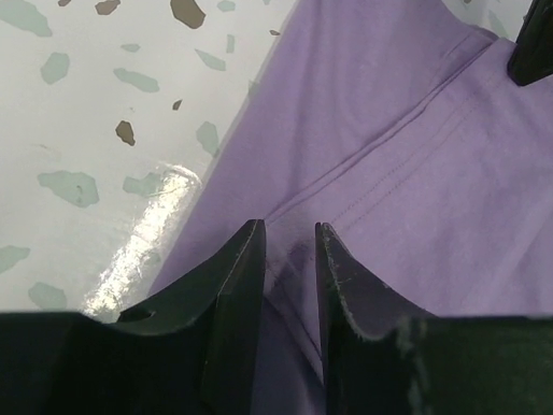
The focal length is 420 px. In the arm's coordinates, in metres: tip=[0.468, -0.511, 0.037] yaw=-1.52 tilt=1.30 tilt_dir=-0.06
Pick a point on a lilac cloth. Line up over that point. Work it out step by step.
Lilac cloth: at (488, 195)
Where the gripper would land: (276, 239)
Offset right in the picture ≈ 0.111 m
Offset up in the picture ≈ 0.032 m
Picture right, in the arm's axes = (cos(yaw), sin(yaw)) = (cos(-1.52), sin(-1.52)) = (0.051, -0.999)
Picture up, in the arm's axes = (-sin(yaw), cos(yaw)) = (0.999, 0.051)
Move = offset right · picture right + offset up · picture up = 0.111 · (0.051, -0.999) + 0.032 · (0.999, 0.051) = (0.038, -0.109) m
Target = tip + move = (0.468, -0.511) + (0.038, -0.109) = (0.506, -0.620) m
Distance to move = √(0.038² + (-0.109)²) = 0.115 m
Lined up to begin with (within 0.02 m)? 0.115 ≥ 0.02, so no
